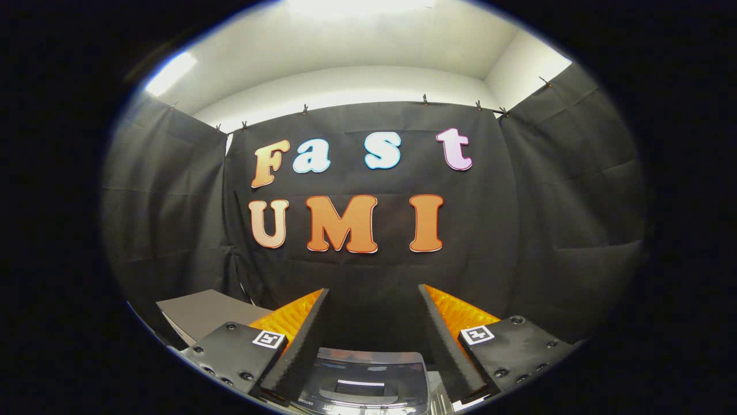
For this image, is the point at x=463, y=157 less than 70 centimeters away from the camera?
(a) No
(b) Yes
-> (a) No
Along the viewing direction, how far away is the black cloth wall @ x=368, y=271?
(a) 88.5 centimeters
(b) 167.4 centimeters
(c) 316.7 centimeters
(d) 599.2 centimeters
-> (a) 88.5 centimeters
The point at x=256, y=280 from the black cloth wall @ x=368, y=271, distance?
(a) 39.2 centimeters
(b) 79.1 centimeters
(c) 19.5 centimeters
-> (b) 79.1 centimeters
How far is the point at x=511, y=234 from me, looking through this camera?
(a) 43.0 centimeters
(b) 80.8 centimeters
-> (b) 80.8 centimeters
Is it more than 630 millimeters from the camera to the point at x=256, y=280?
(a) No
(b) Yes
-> (b) Yes
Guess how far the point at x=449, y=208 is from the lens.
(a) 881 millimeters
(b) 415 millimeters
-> (a) 881 millimeters
